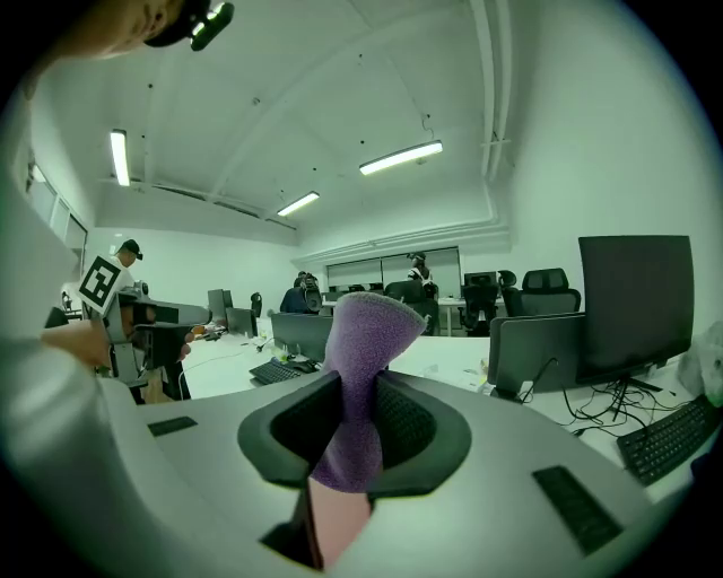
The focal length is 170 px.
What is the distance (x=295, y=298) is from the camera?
6.741ft

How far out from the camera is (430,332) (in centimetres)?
117.7

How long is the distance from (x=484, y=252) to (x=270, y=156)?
13.994 ft

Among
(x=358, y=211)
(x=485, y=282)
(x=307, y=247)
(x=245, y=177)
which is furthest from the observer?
(x=307, y=247)

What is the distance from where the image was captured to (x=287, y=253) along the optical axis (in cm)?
488.4

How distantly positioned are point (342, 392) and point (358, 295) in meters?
0.061

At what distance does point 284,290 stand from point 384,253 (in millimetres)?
2960

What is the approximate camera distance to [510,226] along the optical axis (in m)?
2.401

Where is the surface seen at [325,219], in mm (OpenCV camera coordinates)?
(-955, -1877, 4569)

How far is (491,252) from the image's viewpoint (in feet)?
8.950

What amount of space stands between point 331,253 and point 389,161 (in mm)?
2561

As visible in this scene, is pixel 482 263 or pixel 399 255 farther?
pixel 399 255

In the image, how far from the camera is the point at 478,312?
2.229 metres

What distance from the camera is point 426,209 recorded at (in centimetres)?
313.3

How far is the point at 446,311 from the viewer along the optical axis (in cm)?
296.7

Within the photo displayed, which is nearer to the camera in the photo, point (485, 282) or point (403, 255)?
point (485, 282)

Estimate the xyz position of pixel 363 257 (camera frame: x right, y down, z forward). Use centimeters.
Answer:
(8.2, -73.1, 434.2)

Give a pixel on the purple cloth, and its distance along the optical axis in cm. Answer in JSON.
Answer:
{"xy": [365, 362], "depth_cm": 9.5}
